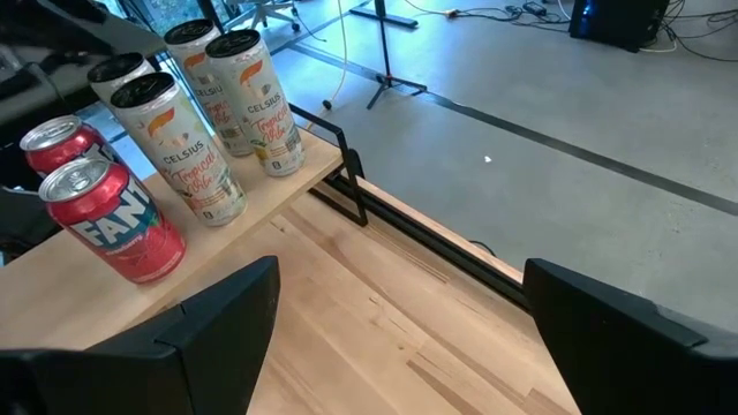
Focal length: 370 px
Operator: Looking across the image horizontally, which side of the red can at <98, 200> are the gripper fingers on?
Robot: right
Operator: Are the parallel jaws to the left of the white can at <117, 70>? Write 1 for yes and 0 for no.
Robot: 0
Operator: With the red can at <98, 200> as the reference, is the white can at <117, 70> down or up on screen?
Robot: up
